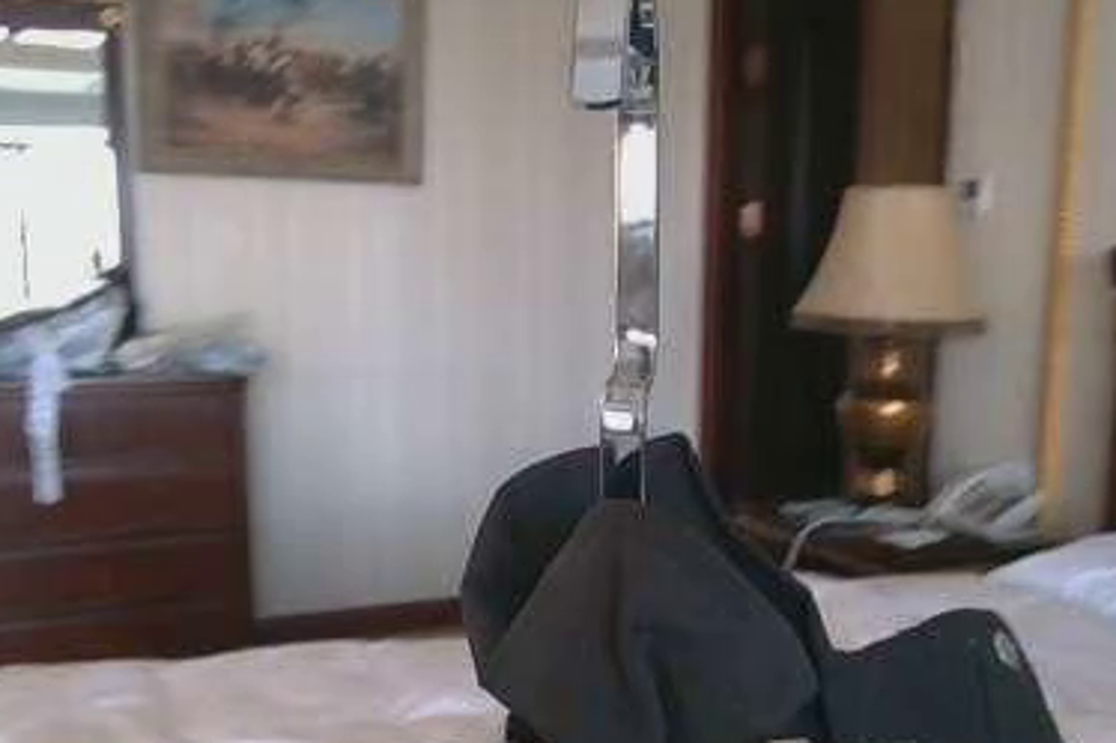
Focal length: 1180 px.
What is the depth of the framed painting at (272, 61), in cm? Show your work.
Real size ≈ 81.1 cm
Endpoints: (137, 56), (423, 68)
Apparent size = √((423 - 137)² + (68 - 56)²) = 286 px
Distance from the camera = focal length · real size / apparent size = 1180 · 81.1 / 286 = 334.6 cm
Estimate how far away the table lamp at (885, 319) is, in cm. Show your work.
Real size ≈ 66.4 cm
Endpoints: (842, 456), (928, 186)
Apparent size = √((928 - 842)² + (456 - 186)²) = 283 px
Distance from the camera = focal length · real size / apparent size = 1180 · 66.4 / 283 = 276.9 cm
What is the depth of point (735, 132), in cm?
383.9
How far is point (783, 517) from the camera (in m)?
2.667
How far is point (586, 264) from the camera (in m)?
3.841
